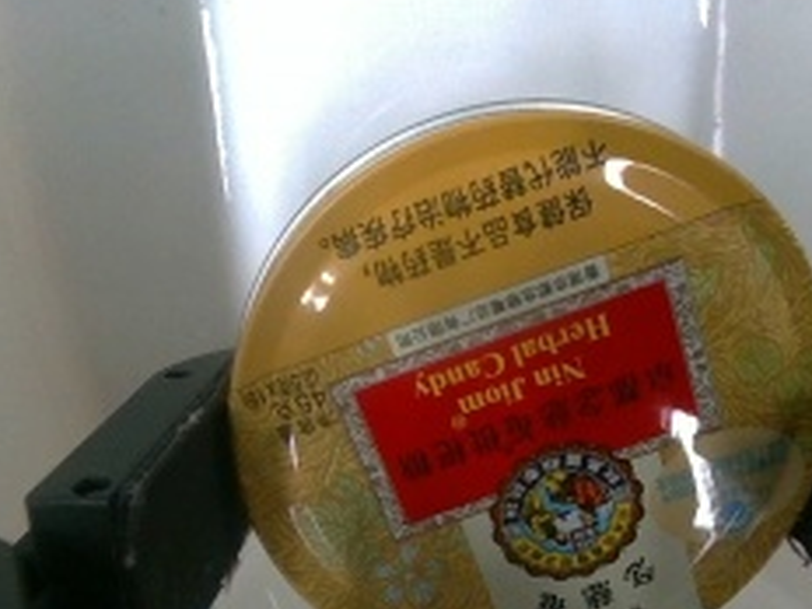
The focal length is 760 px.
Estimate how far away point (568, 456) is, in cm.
8.2
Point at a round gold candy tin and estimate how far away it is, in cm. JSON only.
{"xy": [533, 372], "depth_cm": 7.9}
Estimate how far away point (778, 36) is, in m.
0.123
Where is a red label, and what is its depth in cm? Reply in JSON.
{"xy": [579, 379], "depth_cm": 7.9}
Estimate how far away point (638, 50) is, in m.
0.123
